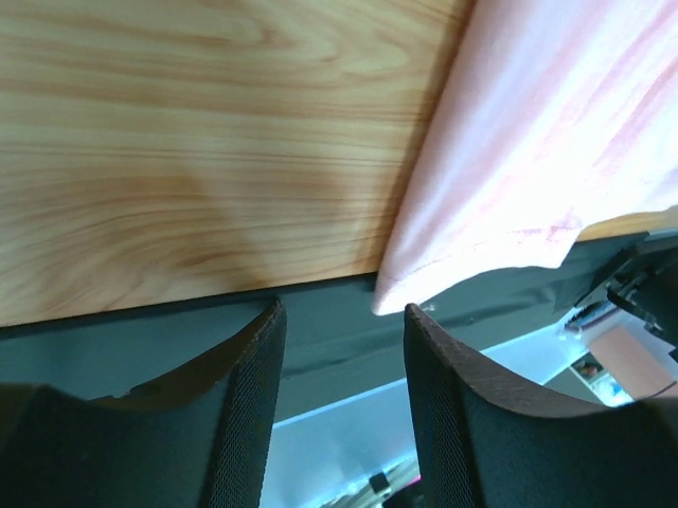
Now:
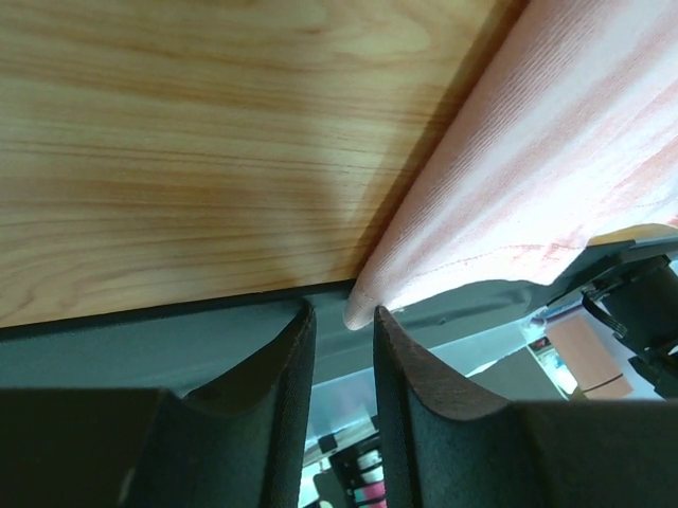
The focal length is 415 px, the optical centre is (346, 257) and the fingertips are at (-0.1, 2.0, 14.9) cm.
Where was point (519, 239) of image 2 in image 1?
[519, 224]
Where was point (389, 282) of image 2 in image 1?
[406, 262]
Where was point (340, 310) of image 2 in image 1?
[367, 303]
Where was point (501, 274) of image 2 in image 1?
[511, 261]
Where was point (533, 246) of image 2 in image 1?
[534, 230]
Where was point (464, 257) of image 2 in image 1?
[472, 243]
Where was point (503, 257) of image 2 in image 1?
[509, 242]
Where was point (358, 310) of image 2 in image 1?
[385, 294]
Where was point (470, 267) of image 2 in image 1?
[480, 253]
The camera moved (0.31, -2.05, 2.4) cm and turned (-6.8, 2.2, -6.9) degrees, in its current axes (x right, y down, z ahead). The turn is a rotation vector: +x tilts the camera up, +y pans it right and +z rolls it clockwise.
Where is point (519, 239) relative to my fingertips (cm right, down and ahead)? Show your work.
Match in image 1: (519, 224)
Lens distortion: small
Corrected for the turn = (519, 224) rotated by (6.8, -2.2, 6.9) degrees = (508, 195)
Shift in y = 195 - 239 = -44 px
Pixels from centre = 195 - 257 = -62 px
Depth = (focal length * move down - pixels from centre * move ahead) / shift = (415 * (-2.05) - (-62) * 2.4) / (-44) = (-850.75 - (-148.8)) / (-44) = -701.95 / (-44) = 16.0 cm
Right of the camera = (x - centre x) * depth / focal length = (519 - 346) * 16.0 / 415 = 6.7 cm
Down from the camera = (y - centre y) * depth / focal length = (239 - 257) * 16.0 / 415 = -0.7 cm
Offset = (right, down, depth) - fingertips = (6.7, -0.7, 16.0) - (-0.1, 2.0, 14.9) = (6.8, -2.7, 1.1) cm
Between the fingers? no
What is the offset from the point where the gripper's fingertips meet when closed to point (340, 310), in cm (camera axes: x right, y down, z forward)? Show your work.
Match in image 1: (367, 303)
Lens distortion: small
Corrected for the turn = (367, 303) rotated by (6.8, -2.2, 6.9) degrees = (348, 255)
Shift in y = 255 - 310 = -55 px
Pixels from centre = 255 - 257 = -2 px
Depth = (focal length * move down - pixels from centre * move ahead) / shift = (415 * (-2.05) - (-2) * 2.4) / (-55) = (-850.75 - (-4.8)) / (-55) = -845.95 / (-55) = 15.4 cm
Right of the camera = (x - centre x) * depth / focal length = (340 - 346) * 15.4 / 415 = -0.2 cm
Down from the camera = (y - centre y) * depth / focal length = (310 - 257) * 15.4 / 415 = 2.0 cm
Offset = (right, down, depth) - fingertips = (-0.2, 2.0, 15.4) - (-0.1, 2.0, 14.9) = (-0.1, 0.0, 0.5) cm
Between the fingers? yes
